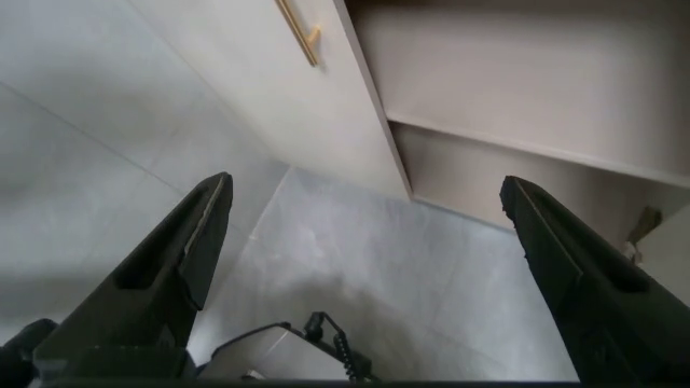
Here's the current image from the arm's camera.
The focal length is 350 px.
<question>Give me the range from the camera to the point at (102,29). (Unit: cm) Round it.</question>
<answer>Approximately 57 cm.</answer>
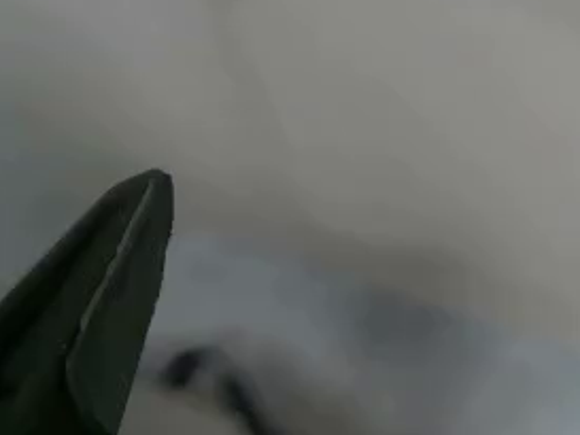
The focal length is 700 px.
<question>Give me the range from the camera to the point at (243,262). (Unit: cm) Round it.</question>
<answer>Approximately 97 cm.</answer>
